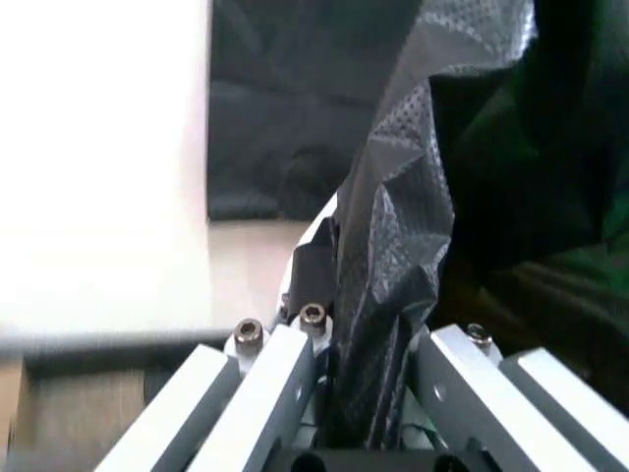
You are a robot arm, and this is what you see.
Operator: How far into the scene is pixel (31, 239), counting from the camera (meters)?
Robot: Looks like 0.34 m.
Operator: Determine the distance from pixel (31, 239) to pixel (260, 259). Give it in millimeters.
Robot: Around 251 mm, point to point.
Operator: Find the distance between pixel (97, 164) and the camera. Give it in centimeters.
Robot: I'd estimate 33 cm.
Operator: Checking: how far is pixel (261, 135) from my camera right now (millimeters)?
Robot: About 353 mm.
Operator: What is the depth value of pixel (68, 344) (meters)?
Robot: 0.40 m, roughly.
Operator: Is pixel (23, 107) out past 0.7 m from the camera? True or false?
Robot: False.
